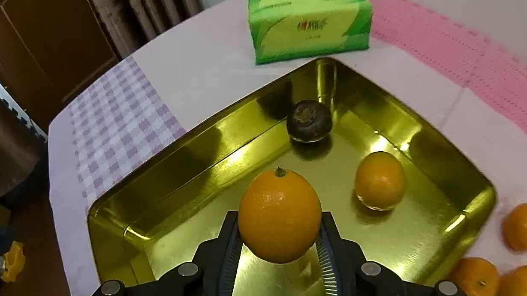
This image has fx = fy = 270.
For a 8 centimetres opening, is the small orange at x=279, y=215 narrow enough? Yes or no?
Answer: yes
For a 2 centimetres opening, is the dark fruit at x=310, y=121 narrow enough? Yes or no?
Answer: no
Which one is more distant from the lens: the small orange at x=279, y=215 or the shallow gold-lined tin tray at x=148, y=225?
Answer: shallow gold-lined tin tray
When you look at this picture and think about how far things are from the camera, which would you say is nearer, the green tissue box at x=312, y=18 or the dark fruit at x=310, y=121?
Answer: dark fruit
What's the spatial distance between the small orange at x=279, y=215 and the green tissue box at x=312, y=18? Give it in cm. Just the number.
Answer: 21.9
